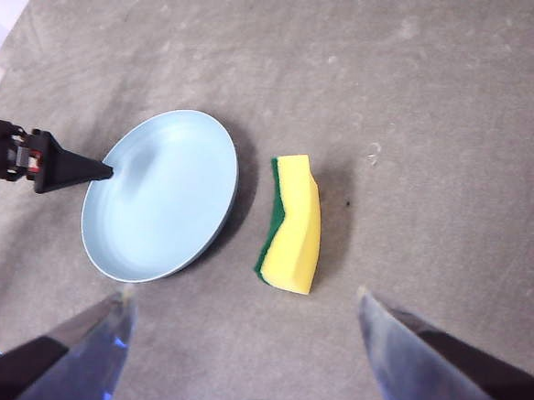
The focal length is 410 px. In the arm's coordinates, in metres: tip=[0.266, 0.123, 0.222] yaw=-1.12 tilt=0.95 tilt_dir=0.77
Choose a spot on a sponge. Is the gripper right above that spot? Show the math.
Sponge: at (288, 258)
Going straight down, the gripper lands at: (362, 385)
Gap right in the image ≈ -0.031 m
Gap up in the image ≈ 0.080 m
Image right, in the arm's axes = (cos(yaw), sin(yaw)) = (cos(-1.12), sin(-1.12)) = (0.436, -0.900)
Image up, in the arm's axes = (-sin(yaw), cos(yaw)) = (0.900, 0.436)
Move = gap right × image right + gap up × image up = -0.031 × (0.436, -0.900) + 0.080 × (0.900, 0.436) = (0.058, 0.063) m
Target = tip + move = (0.266, 0.123) + (0.058, 0.063) = (0.324, 0.186) m
Length of the move = √(0.058² + 0.063²) = 0.086 m
Lined up (within 0.02 m)? 0.086 ≥ 0.02, so no
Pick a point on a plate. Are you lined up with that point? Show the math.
Plate: at (152, 217)
Going straight down, the gripper lands at: (362, 385)
Gap right in the image ≈ -0.204 m
Gap up in the image ≈ 0.181 m
Image right, in the arm's axes = (cos(yaw), sin(yaw)) = (cos(-1.12), sin(-1.12)) = (0.436, -0.900)
Image up, in the arm's axes = (-sin(yaw), cos(yaw)) = (0.900, 0.436)
Move = gap right × image right + gap up × image up = -0.204 × (0.436, -0.900) + 0.181 × (0.900, 0.436) = (0.074, 0.263) m
Target = tip + move = (0.266, 0.123) + (0.074, 0.263) = (0.340, 0.386) m
Length of the move = √(0.074² + 0.263²) = 0.273 m
Lined up (within 0.02 m)? 0.273 ≥ 0.02, so no
